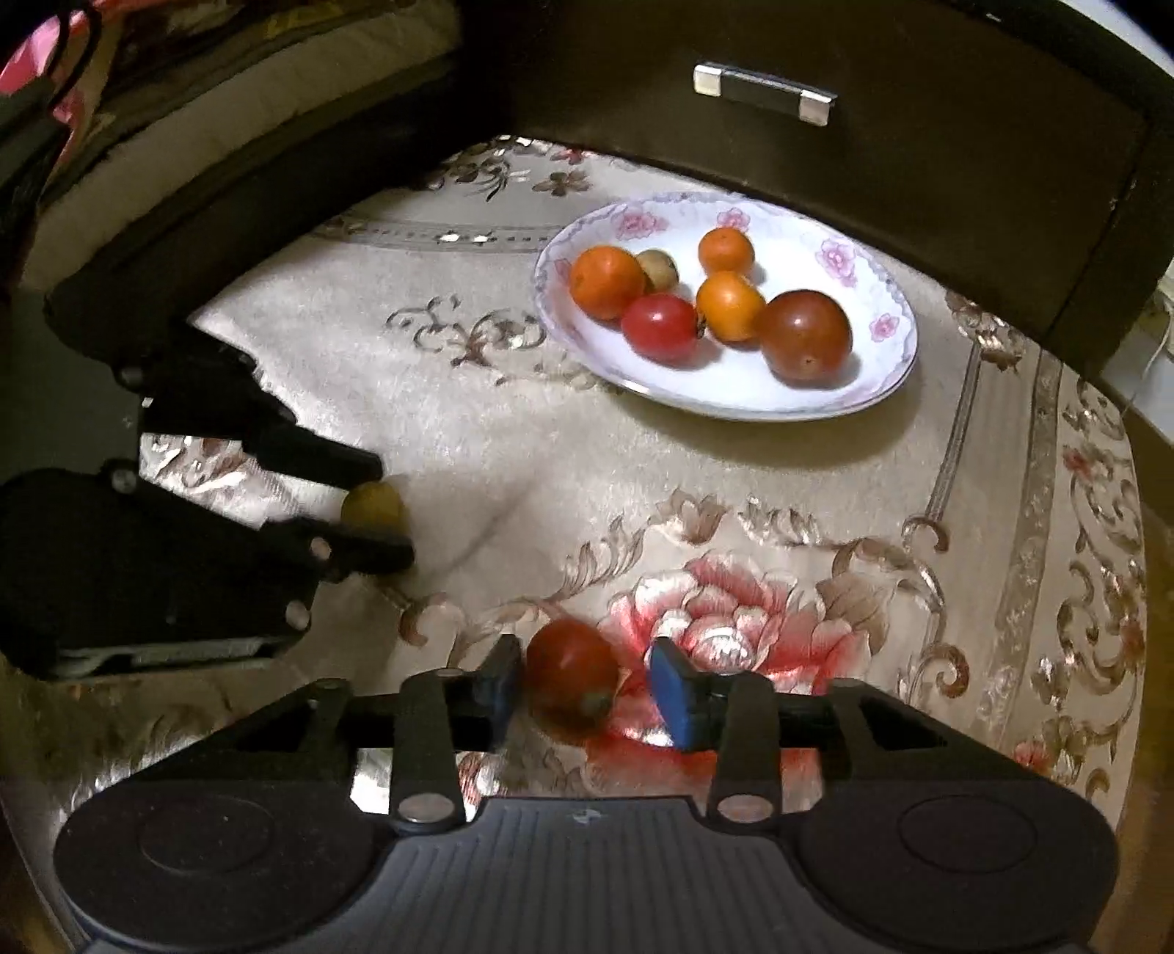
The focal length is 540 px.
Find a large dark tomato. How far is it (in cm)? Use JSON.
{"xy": [572, 671], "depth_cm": 13.5}
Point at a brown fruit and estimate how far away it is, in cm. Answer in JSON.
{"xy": [805, 332], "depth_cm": 19.7}
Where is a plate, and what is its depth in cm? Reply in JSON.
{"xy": [800, 253], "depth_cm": 26.2}
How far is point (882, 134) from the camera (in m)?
0.227
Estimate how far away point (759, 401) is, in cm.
21.7
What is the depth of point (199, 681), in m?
0.160
